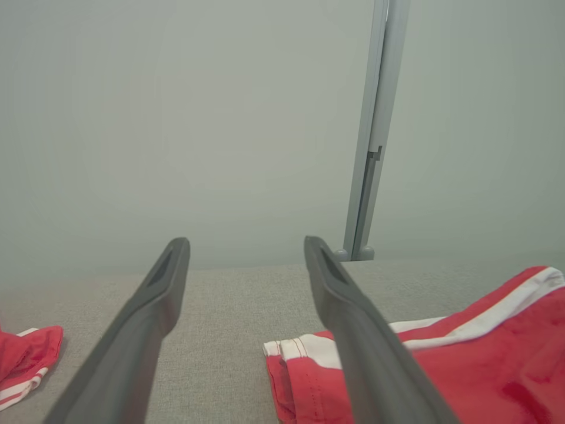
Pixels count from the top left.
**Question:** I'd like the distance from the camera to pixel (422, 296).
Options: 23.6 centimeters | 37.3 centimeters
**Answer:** 37.3 centimeters

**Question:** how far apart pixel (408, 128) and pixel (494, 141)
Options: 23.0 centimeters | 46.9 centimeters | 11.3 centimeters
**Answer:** 23.0 centimeters

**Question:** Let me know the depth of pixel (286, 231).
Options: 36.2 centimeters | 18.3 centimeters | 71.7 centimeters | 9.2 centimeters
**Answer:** 71.7 centimeters

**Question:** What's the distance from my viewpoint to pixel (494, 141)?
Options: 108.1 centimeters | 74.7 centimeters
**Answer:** 74.7 centimeters

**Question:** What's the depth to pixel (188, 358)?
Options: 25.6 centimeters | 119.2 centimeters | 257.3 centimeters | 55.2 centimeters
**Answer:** 25.6 centimeters

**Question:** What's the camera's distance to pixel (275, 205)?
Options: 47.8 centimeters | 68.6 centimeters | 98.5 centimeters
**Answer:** 68.6 centimeters

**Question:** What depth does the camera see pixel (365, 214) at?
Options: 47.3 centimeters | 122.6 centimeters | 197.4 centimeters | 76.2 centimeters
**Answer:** 76.2 centimeters

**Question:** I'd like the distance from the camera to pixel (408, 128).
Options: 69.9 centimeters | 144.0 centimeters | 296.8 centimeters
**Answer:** 69.9 centimeters

